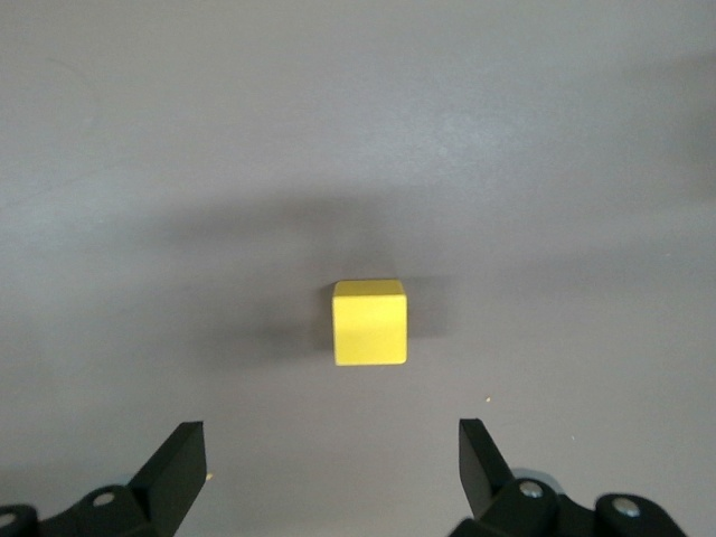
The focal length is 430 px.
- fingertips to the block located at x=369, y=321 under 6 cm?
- No.
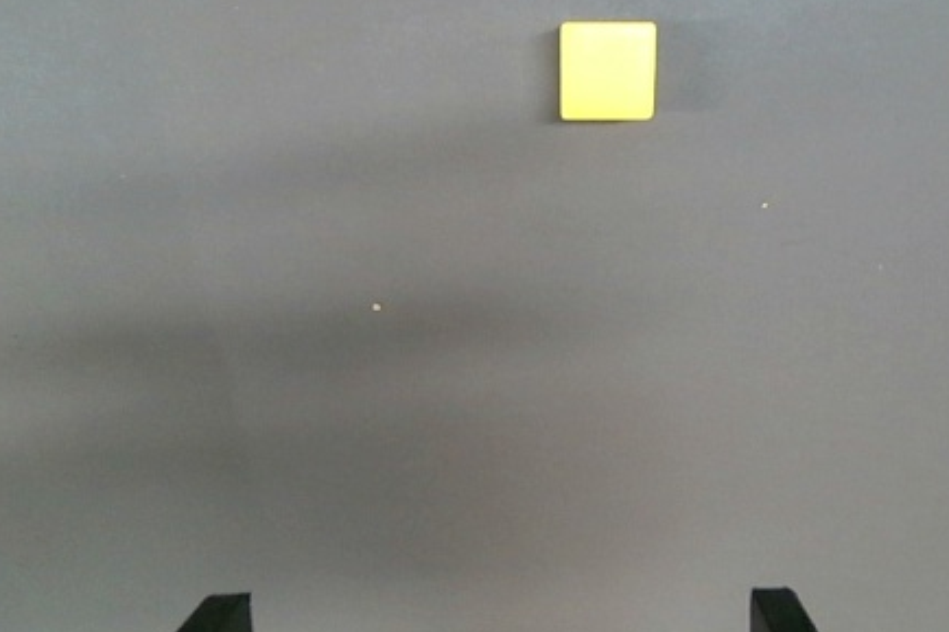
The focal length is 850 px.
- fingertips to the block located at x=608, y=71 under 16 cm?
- No.
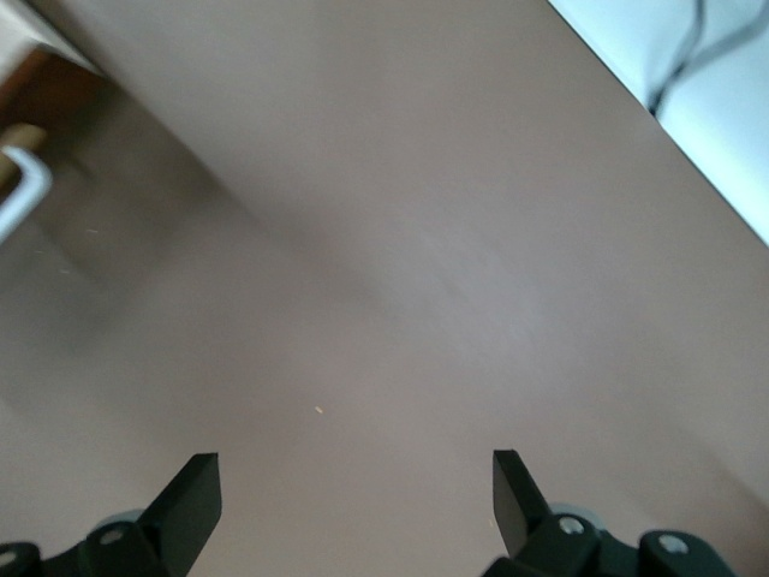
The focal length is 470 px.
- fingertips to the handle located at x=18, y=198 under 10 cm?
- No.
